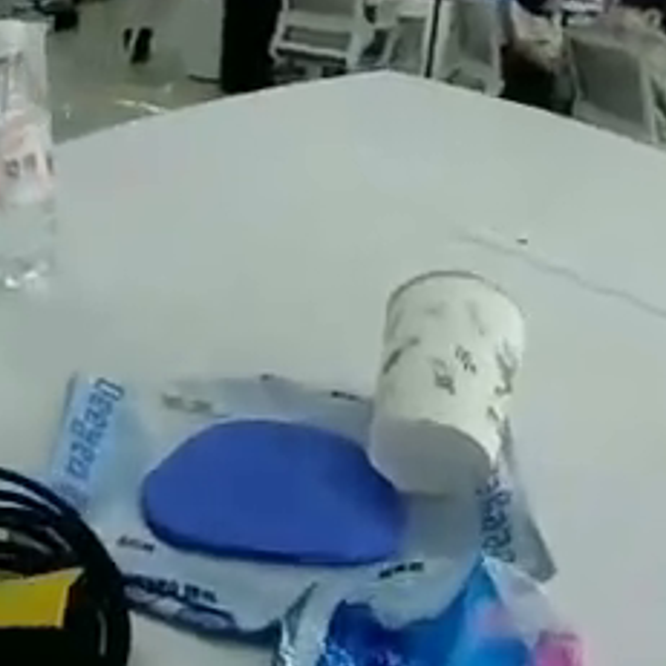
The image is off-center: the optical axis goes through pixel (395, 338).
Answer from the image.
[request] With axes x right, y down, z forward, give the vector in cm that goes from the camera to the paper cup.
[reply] 2.1, 1.4, 24.7
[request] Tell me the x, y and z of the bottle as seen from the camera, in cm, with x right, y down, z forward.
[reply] -24.2, -9.9, 31.2
